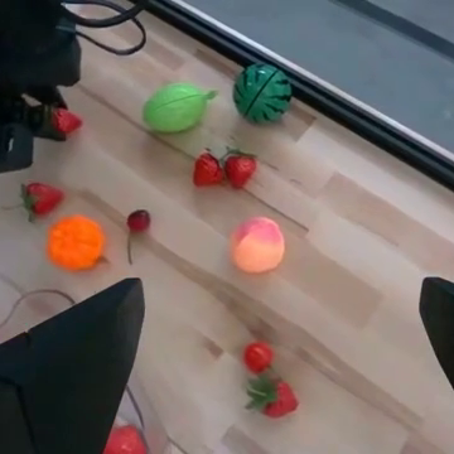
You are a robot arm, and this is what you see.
Determine the left-right offset of the red strawberry at (208,174) from the fingertips.
1) 59 mm left
2) 59 mm right
-> 1
How far would my fingertips travel in a straight line to get to the tomato at (259,355)?
1) 143 mm
2) 267 mm
-> 2
Would a 400 mm advance of the TCP along its approach vector fall short of the red strawberry at (208,174)?
1) Yes
2) No
-> 2
